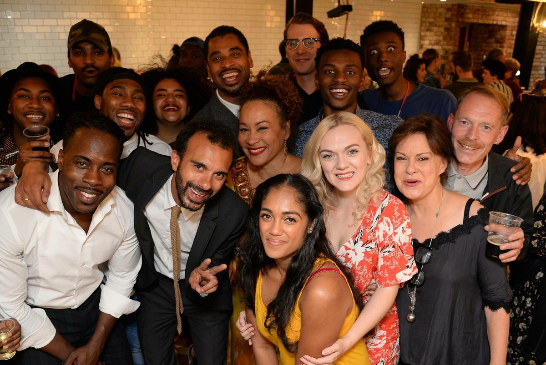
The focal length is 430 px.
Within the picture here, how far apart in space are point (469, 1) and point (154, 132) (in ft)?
30.7

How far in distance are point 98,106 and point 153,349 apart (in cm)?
174

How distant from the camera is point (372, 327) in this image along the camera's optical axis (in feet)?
7.16

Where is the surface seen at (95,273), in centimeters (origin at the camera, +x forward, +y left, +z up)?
(254, 105, -54)

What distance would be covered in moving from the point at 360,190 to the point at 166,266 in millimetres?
1273

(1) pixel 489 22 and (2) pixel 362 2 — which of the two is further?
(1) pixel 489 22

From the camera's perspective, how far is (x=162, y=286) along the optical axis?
2.74 m

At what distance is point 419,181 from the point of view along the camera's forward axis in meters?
2.32

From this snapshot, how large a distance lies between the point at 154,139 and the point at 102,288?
121 cm

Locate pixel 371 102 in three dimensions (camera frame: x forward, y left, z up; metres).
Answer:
(3.95, -0.90, 0.74)

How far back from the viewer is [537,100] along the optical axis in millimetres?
3426

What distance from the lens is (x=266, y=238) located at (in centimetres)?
218

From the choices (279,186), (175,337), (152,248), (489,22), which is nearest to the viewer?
(279,186)

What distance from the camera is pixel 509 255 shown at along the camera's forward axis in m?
2.13

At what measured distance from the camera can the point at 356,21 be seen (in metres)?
9.05

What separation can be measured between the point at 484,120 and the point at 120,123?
2349 mm

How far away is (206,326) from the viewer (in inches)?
109

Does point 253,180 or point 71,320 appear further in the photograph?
point 253,180

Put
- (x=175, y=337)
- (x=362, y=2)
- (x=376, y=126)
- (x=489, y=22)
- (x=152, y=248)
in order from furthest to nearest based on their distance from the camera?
(x=489, y=22)
(x=362, y=2)
(x=175, y=337)
(x=376, y=126)
(x=152, y=248)

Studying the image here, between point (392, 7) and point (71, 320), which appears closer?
point (71, 320)

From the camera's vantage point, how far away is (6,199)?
2.23 meters

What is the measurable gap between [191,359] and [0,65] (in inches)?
201

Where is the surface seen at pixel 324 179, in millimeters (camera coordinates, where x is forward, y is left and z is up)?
(2580, -310, 18)
